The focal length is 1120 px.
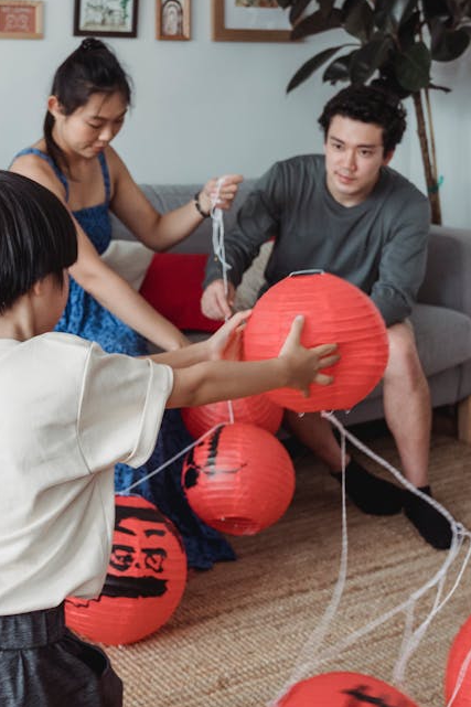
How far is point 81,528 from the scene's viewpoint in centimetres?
125

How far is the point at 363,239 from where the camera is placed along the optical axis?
2.94 meters

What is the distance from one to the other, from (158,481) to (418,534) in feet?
2.27

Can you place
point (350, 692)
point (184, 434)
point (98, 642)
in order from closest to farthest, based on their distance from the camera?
1. point (350, 692)
2. point (98, 642)
3. point (184, 434)

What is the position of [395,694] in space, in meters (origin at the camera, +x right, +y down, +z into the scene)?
(0.21, 0.44, 1.47)

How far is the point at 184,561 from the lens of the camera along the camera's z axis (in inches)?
85.2

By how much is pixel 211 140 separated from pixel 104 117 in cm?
163

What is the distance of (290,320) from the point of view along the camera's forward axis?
1654 mm

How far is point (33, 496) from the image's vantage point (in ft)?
3.88

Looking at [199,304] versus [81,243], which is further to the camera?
[199,304]

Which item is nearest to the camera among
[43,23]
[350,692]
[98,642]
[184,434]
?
[350,692]

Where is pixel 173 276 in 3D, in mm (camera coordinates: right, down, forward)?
(-174, -217, 3134)

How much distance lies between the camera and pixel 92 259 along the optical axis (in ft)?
7.95

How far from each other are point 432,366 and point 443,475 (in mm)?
320

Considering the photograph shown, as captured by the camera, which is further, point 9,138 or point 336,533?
point 9,138

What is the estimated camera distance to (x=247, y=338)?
5.74 feet

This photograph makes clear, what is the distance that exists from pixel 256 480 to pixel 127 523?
0.29 meters

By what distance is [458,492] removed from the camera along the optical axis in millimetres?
3153

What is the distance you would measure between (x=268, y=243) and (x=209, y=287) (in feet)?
3.30

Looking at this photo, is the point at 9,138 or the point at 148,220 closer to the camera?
the point at 148,220

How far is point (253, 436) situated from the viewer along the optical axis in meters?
2.28

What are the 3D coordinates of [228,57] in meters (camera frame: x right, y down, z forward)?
(-0.02, -1.04, 3.92)

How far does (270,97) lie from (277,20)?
0.27 metres
